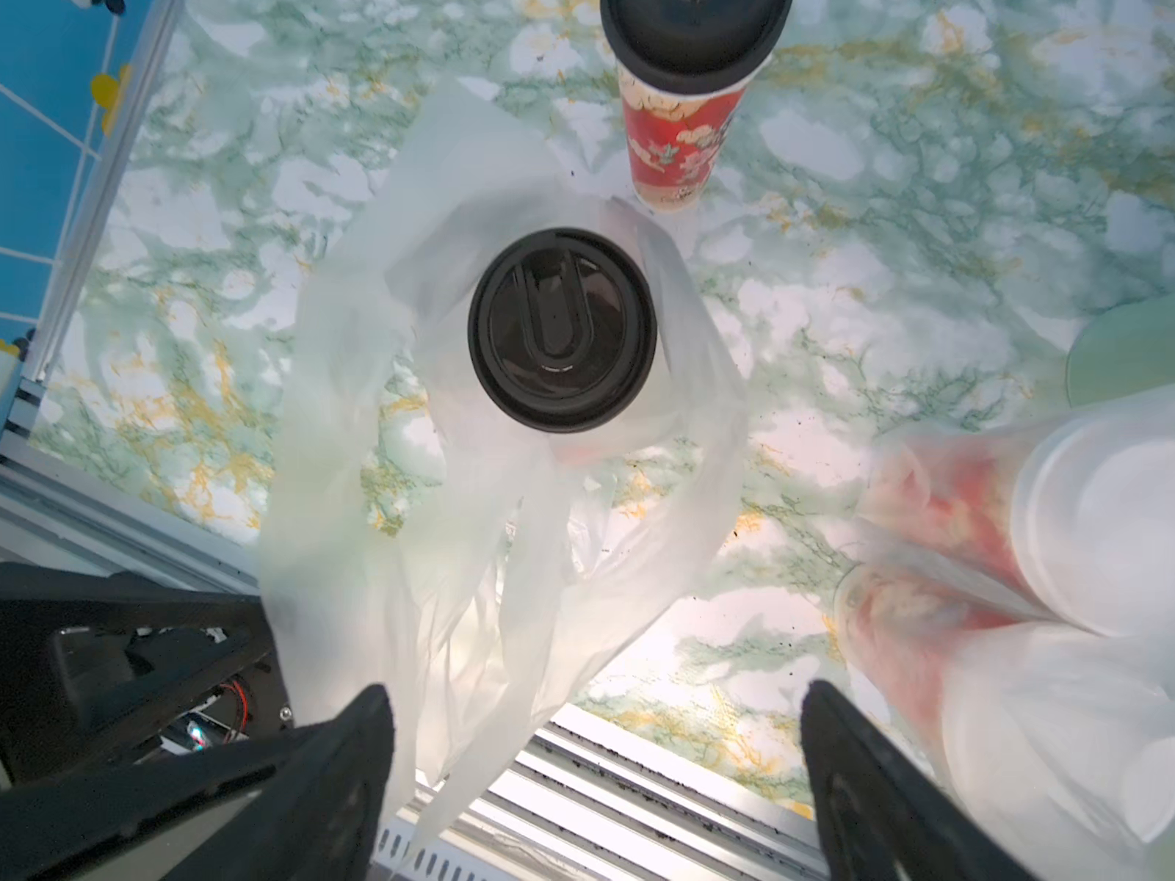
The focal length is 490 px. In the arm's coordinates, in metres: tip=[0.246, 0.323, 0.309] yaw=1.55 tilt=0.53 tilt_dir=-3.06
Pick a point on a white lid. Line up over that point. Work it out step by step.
White lid: at (1134, 509)
Spot straight below the gripper: (606, 524)
Gap right in the image: about 0.209 m
Gap up in the image: about 0.028 m
Image right, in the arm's axes = (cos(yaw), sin(yaw)) = (cos(1.55), sin(1.55)) = (0.021, 1.000)
Image up, in the arm's axes = (-sin(yaw), cos(yaw)) = (-1.000, 0.021)
Move = gap right * image right + gap up * image up = 0.209 * (0.021, 1.000) + 0.028 * (-1.000, 0.021) = (-0.024, 0.210) m
Goal = tip + move = (0.246, 0.323) + (-0.024, 0.210) = (0.222, 0.533) m
Length of the move = sqrt((-0.024)^2 + 0.210^2) = 0.211 m
Lined up before moving (within 0.02 m)? 0.211 >= 0.02, so no
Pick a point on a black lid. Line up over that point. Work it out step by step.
Black lid: at (689, 47)
Spot straight below the gripper: (606, 524)
Gap right in the image: about 0.038 m
Gap up in the image: about 0.220 m
Image right, in the arm's axes = (cos(yaw), sin(yaw)) = (cos(1.55), sin(1.55)) = (0.021, 1.000)
Image up, in the arm's axes = (-sin(yaw), cos(yaw)) = (-1.000, 0.021)
Move = gap right * image right + gap up * image up = 0.038 * (0.021, 1.000) + 0.220 * (-1.000, 0.021) = (-0.219, 0.043) m
Goal = tip + move = (0.246, 0.323) + (-0.219, 0.043) = (0.027, 0.366) m
Length of the move = sqrt((-0.219)^2 + 0.043^2) = 0.223 m
Lined up before moving (within 0.02 m)? 0.223 >= 0.02, so no
